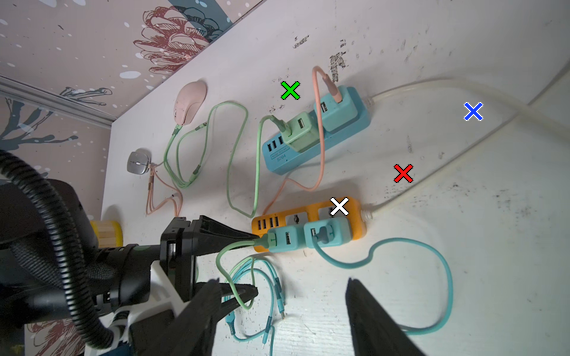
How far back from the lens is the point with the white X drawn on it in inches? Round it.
~10 inches.
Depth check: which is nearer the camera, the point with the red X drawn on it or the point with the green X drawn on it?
The point with the red X drawn on it.
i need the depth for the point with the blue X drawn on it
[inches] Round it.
~9 inches.
